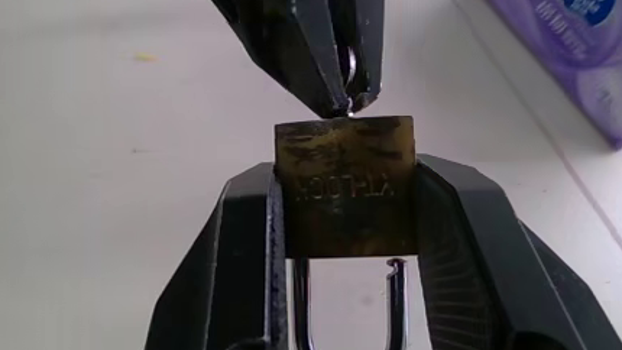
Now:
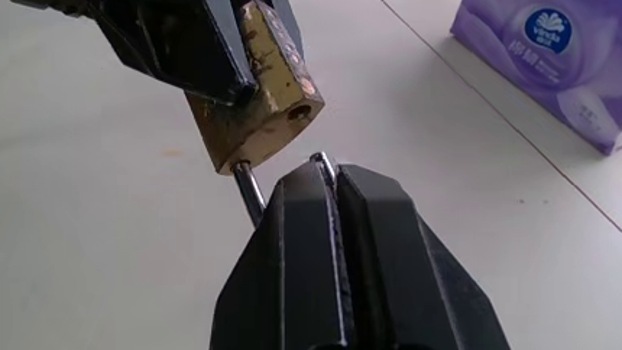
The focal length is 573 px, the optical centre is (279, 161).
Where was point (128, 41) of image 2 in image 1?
moved
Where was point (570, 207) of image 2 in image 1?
[566, 199]
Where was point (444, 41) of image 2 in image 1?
out of view
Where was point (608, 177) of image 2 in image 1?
[612, 174]
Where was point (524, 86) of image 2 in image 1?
[542, 56]
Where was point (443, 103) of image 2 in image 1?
[451, 59]
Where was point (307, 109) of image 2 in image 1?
moved
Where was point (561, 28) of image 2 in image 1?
out of view
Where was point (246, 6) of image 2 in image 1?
moved
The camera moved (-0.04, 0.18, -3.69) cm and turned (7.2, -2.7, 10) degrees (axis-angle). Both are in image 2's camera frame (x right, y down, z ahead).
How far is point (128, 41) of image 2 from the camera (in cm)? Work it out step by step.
Match in image 1: it moved, so can't triangulate
Estimated depth ≈ 11.5 cm
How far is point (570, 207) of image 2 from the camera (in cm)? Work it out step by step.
Match in image 1: (566, 199)
Lens distortion: small
Without the rotation = (566, 199) rotated by (-7.2, 2.7, -10) degrees = (613, 219)
Parallax in x = 613 - 570 = 43 px
Pixels from centre = 613 - 279 = 334 px
Depth = (focal length * move right - pixels from centre * move ahead) / parallax = (573 * (-0.04) - 334 * (-3.69)) / 43 = (-22.92 - (-1232.46)) / 43 = 1209.54 / 43 = 28.1 cm
